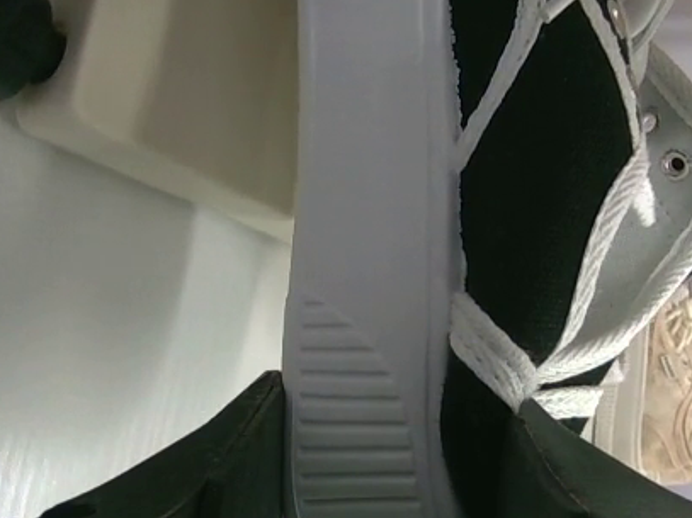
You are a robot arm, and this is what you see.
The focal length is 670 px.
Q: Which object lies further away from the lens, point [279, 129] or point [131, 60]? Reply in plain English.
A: Looks like point [279, 129].
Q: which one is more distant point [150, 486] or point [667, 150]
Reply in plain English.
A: That would be point [667, 150].
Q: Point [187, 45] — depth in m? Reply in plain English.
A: Somewhere near 0.177m.
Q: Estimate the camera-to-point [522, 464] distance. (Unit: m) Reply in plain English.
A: Around 0.095m.
